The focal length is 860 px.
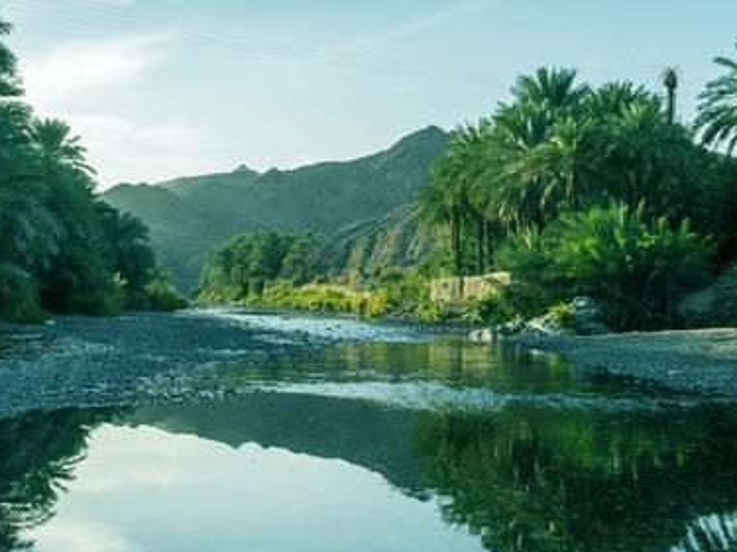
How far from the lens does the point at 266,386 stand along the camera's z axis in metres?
13.6

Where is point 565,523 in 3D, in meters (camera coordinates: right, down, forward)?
(1.32, 1.67, 5.77)

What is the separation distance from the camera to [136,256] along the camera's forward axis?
52.1 m

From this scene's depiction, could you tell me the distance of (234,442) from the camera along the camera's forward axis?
350 inches

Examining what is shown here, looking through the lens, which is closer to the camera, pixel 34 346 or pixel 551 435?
pixel 551 435

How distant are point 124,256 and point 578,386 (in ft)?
136

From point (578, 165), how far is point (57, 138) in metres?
26.0

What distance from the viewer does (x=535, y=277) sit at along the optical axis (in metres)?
34.4

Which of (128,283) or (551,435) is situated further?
(128,283)

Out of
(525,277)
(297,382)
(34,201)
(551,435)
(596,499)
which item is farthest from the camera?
(525,277)

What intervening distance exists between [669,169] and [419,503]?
33.6 meters

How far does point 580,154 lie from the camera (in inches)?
1475

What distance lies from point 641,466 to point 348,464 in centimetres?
262

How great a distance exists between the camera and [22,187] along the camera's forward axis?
74.3ft

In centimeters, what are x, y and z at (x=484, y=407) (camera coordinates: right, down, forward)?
(153, 173, 1128)

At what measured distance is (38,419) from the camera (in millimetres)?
9677

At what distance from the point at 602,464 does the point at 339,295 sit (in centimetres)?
6063

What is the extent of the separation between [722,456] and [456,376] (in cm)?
791

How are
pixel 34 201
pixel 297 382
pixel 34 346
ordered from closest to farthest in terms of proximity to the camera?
pixel 297 382
pixel 34 346
pixel 34 201

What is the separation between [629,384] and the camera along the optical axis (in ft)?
46.4

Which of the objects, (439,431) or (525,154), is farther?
(525,154)

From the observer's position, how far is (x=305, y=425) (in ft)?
32.9

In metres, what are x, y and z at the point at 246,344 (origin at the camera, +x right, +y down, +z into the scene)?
(-3.17, 1.79, 22.54)
